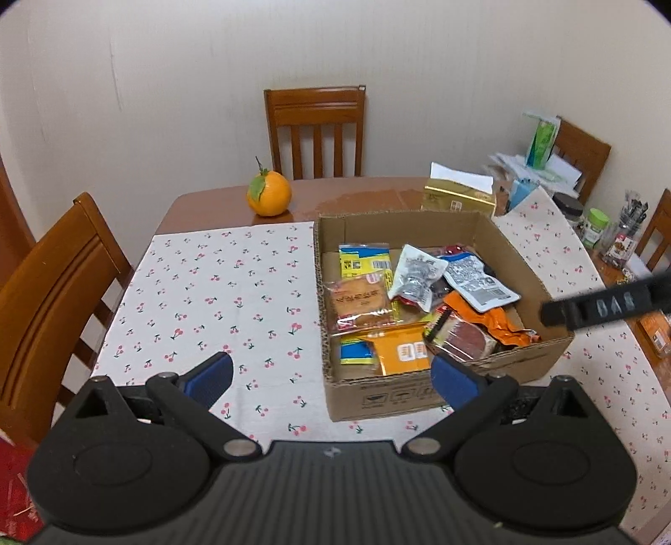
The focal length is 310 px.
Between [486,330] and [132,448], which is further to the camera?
[486,330]

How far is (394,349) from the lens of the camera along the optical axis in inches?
10.78

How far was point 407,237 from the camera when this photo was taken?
0.438 m

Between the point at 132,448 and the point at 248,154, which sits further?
the point at 248,154

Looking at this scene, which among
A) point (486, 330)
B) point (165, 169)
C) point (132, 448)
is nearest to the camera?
point (132, 448)

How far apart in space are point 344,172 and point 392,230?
90.3cm

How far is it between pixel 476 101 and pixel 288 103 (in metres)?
0.812

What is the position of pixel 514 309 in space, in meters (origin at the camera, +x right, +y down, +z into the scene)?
(0.230, 0.035, 0.345)

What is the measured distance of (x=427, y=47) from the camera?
0.942 meters

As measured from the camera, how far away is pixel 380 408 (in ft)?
0.851

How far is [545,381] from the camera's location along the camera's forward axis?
286mm

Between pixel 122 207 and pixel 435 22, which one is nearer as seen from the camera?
pixel 435 22

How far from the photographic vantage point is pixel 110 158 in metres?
1.085

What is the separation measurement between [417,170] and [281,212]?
3.286ft

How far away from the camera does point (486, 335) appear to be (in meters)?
0.300

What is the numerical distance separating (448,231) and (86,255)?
0.574 metres

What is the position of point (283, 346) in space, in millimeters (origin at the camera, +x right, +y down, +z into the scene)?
(-53, 72, 339)

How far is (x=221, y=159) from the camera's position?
119.4cm

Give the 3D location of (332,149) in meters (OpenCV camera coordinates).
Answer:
(0.003, -0.534, 1.184)

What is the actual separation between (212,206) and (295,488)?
1.989ft

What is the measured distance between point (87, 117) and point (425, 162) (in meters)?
1.570

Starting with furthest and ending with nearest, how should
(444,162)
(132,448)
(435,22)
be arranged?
1. (444,162)
2. (435,22)
3. (132,448)

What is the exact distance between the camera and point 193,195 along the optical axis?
62.3 centimetres
